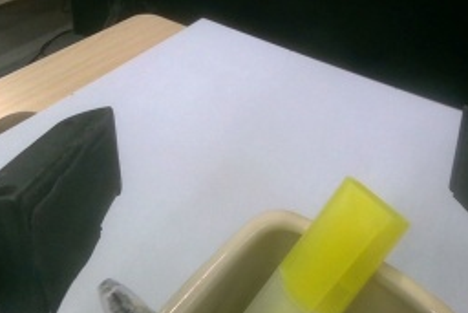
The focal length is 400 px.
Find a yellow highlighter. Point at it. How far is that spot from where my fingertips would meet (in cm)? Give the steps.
Where the fingertips would meet: at (280, 127), depth ≈ 11.4 cm
Yellow highlighter: at (339, 253), depth ≈ 12.2 cm
Forward = object depth - fingertip depth = 12.2 - 11.4 = 0.8 cm
Right of the fingertips ≈ 1.9 cm
Down from the fingertips ≈ 4.0 cm
Straight-line distance = sqrt(forward^2 + right^2 + down^2) = sqrt(0.8^2 + 1.9^2 + 4.0^2) = 4.5 cm
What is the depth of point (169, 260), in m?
0.24
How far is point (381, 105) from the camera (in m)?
0.39
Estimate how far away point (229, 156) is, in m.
0.32
